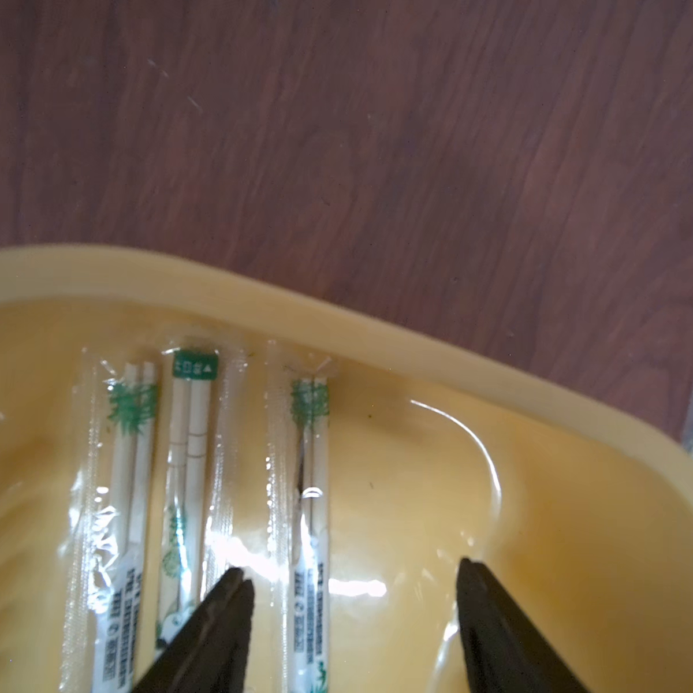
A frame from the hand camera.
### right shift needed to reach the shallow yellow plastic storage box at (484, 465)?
Yes.

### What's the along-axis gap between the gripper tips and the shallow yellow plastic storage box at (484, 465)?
4.0 centimeters.

